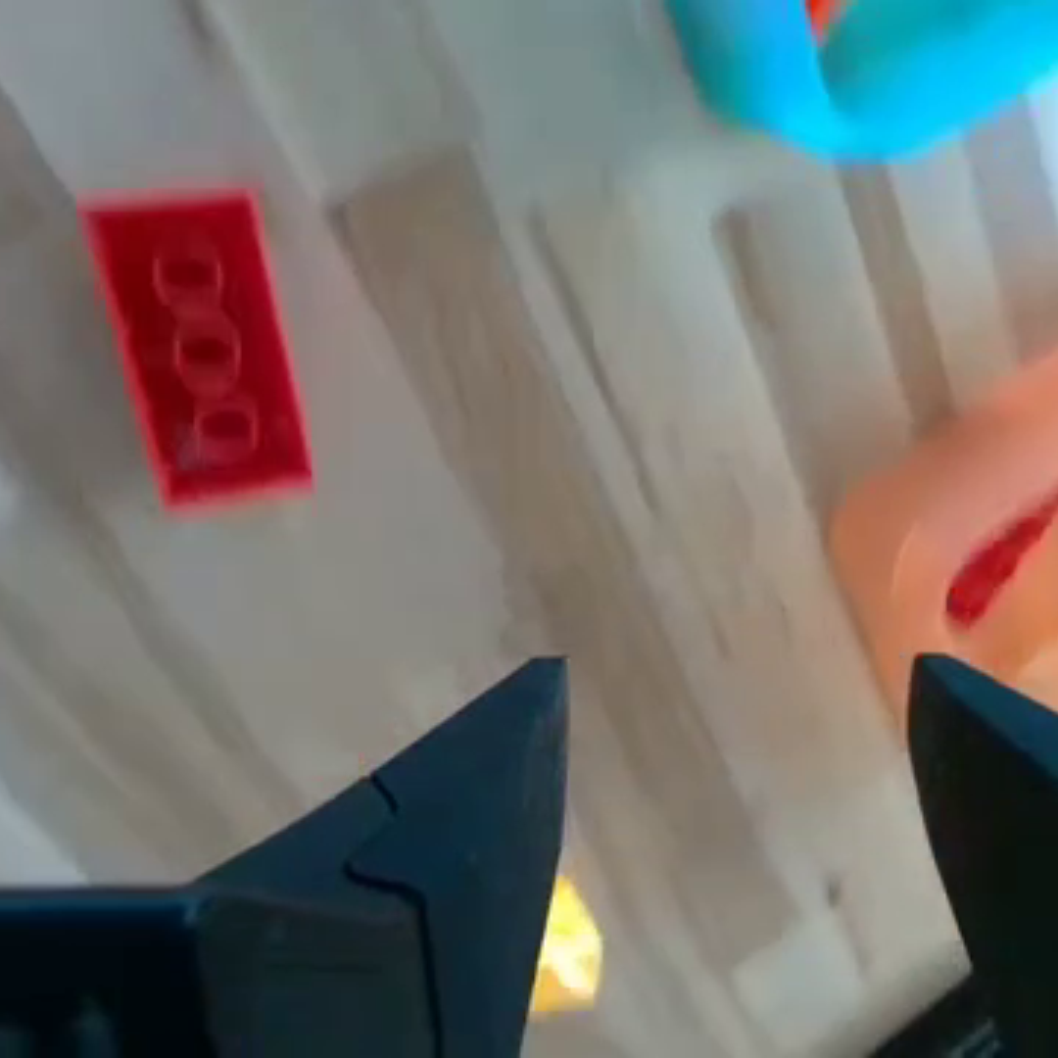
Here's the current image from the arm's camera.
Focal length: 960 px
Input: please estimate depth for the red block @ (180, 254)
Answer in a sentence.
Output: I'd estimate 19.3 centimeters.
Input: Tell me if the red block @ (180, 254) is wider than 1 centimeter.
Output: yep
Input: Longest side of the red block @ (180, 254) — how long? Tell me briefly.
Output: Probably 6.3 centimeters.
